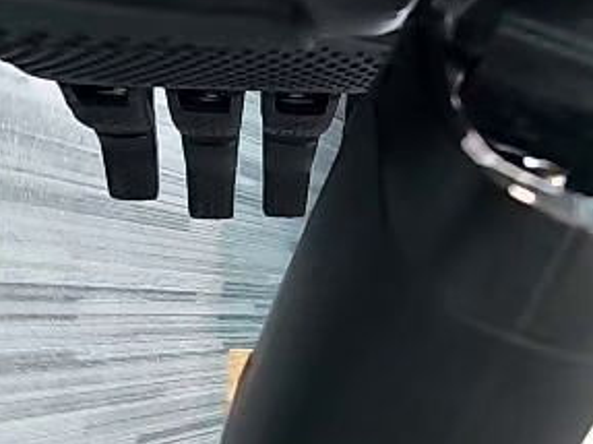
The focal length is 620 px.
Q1. What is the direct line distance between the spot at pixel (364, 279) and the spot at pixel (186, 288) in mm? A rough figure will do.
A1. 1032

Q2. What's the camera's distance to the spot at pixel (364, 279) in mm? A rough figure will do.
A2. 77

Q3. camera to the spot at pixel (186, 288) distance pls
(in mm) A rough figure will do.
A3. 1084

